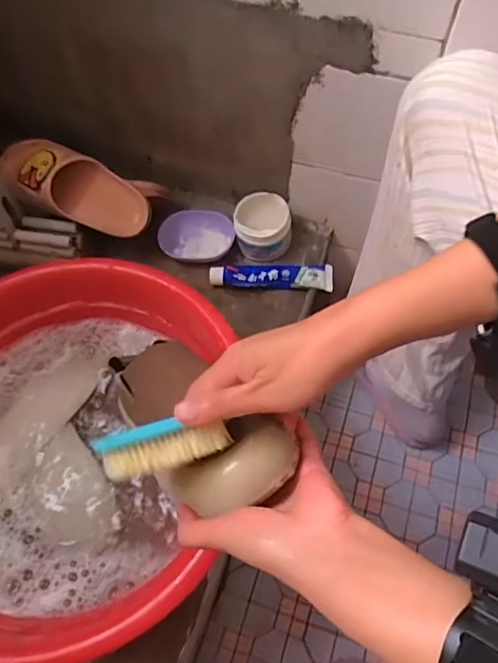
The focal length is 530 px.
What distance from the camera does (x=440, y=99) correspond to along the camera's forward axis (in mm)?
448

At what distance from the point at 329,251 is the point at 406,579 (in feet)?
1.894

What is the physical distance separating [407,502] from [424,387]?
0.184 metres

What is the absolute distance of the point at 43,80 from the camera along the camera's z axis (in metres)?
0.695

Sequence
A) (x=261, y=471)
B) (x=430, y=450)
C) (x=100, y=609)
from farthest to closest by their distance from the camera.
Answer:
1. (x=430, y=450)
2. (x=100, y=609)
3. (x=261, y=471)

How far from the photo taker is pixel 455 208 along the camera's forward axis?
1.531 ft

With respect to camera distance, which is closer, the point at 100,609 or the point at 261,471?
the point at 261,471

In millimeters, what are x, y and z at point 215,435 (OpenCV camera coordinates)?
(-24, 75, 383)

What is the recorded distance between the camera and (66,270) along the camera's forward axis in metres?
0.617

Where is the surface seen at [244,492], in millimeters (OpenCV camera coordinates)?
(-3, 118, 388)

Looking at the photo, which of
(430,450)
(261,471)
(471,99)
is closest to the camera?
(261,471)

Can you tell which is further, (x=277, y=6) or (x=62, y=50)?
(x=62, y=50)

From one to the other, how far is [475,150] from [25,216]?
1.866ft

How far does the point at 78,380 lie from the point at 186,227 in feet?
0.886

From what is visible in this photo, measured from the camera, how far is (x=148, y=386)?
0.490m

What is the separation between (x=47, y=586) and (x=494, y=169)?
22.17 inches

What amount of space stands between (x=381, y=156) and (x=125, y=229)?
336 mm

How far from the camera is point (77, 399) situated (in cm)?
61.7

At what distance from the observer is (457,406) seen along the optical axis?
0.810 metres

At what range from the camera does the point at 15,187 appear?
0.664 m

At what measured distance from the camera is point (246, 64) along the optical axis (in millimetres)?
580

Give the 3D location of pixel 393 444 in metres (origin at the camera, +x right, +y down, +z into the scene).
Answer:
(0.217, 0.170, 0.792)
